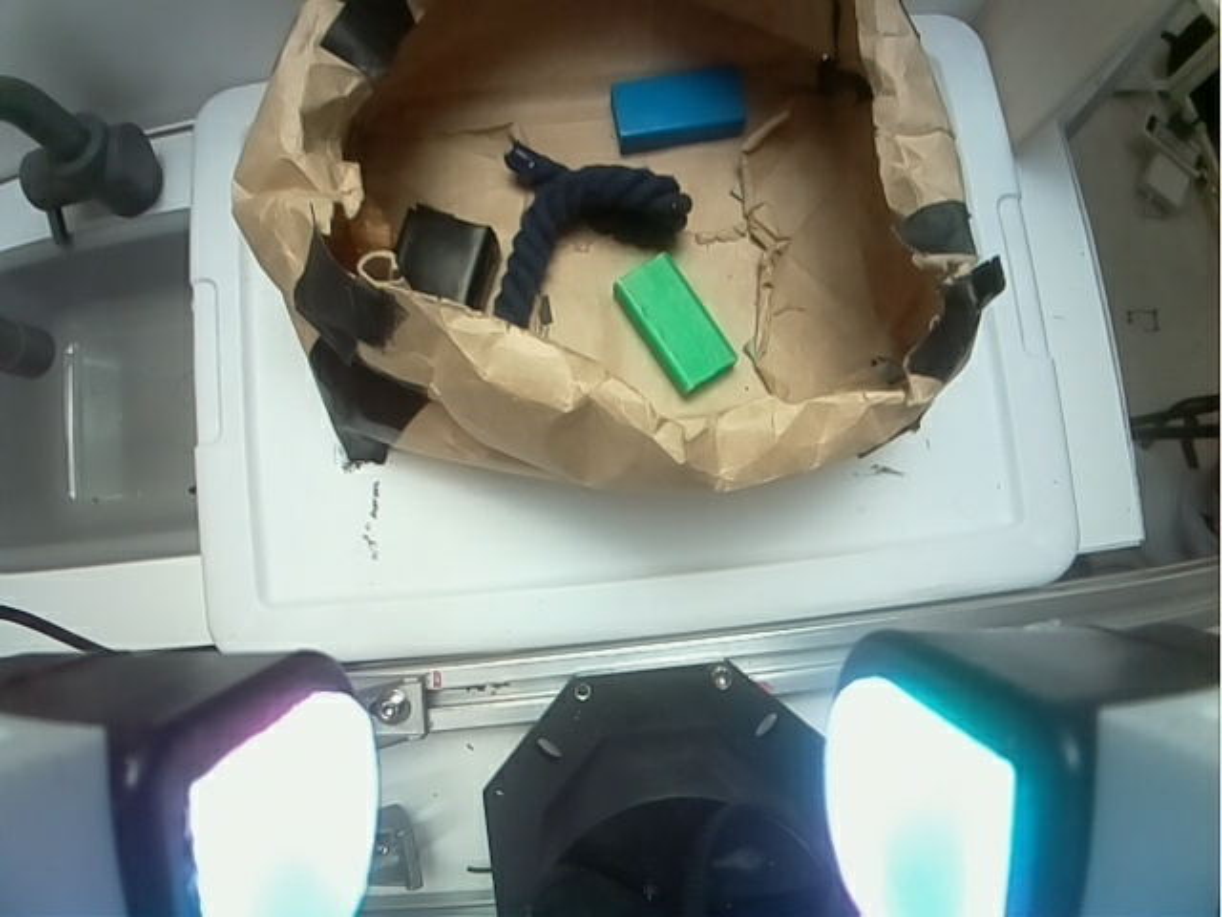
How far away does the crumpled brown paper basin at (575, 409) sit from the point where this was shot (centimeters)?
17.9
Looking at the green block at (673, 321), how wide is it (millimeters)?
32
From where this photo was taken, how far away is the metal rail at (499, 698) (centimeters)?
28.8
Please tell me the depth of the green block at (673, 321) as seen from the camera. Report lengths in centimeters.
28.5
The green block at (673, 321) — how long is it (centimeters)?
6.3
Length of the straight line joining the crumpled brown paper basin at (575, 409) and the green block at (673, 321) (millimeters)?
125
